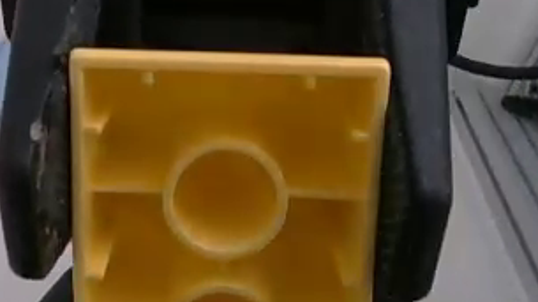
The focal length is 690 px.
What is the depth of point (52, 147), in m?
0.069
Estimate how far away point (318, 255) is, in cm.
7.3
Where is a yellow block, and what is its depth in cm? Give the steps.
Position in the image: (226, 166)
Edge pixels: (76, 258), (371, 258)
Size in the image = 371 - 76 = 295 px
Actual size ~ 3.0 cm
Distance from the camera = focal length * actual size / size in the image = 690 * 3.0 / 295 = 7.0 cm
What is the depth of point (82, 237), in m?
0.071
